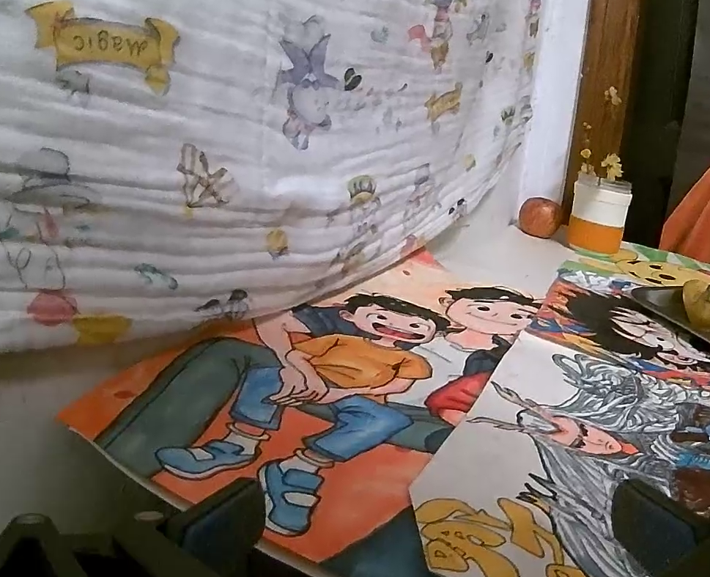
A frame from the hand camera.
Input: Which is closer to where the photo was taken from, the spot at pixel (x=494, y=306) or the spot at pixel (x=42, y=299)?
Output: the spot at pixel (x=42, y=299)
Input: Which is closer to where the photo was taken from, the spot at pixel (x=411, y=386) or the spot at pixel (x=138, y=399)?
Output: the spot at pixel (x=138, y=399)
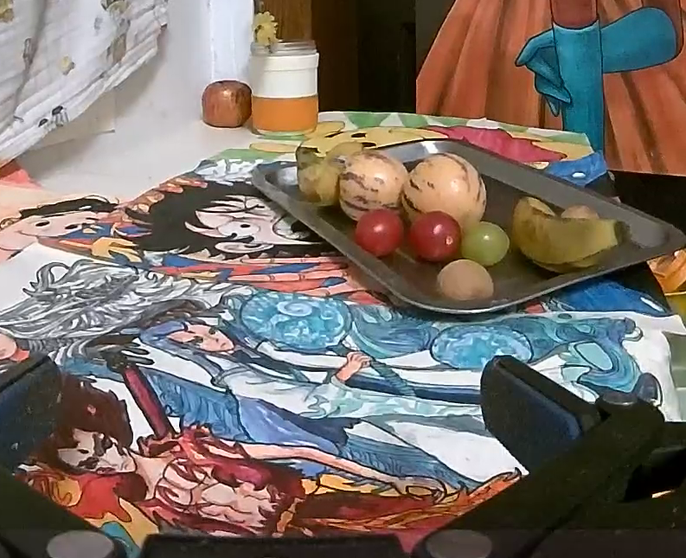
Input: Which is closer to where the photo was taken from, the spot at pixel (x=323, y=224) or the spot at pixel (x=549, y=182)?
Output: the spot at pixel (x=323, y=224)
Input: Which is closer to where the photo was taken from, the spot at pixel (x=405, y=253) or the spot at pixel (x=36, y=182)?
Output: the spot at pixel (x=405, y=253)
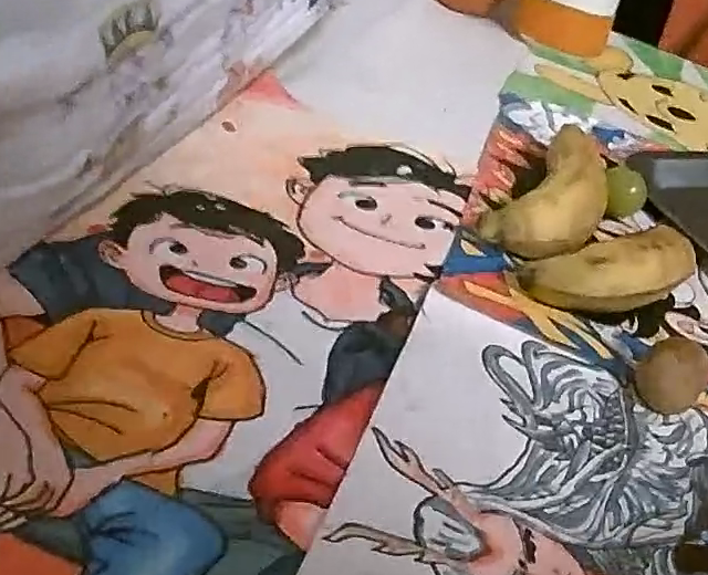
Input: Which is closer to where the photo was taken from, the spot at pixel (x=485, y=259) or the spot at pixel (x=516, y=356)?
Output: the spot at pixel (x=516, y=356)
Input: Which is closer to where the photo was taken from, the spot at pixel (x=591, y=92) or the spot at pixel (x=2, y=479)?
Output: the spot at pixel (x=2, y=479)
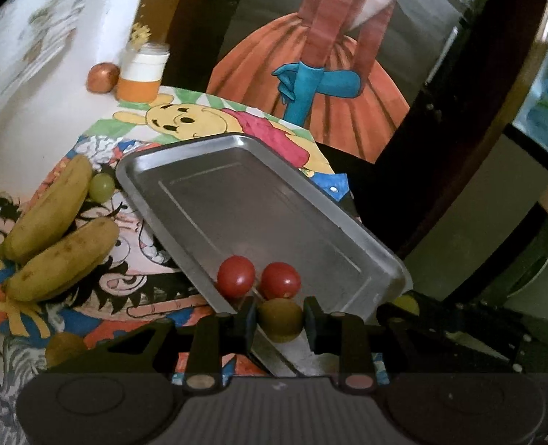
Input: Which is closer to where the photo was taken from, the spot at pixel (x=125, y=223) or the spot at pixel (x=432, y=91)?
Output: the spot at pixel (x=125, y=223)
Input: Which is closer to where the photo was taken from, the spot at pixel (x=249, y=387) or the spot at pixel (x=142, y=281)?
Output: the spot at pixel (x=249, y=387)
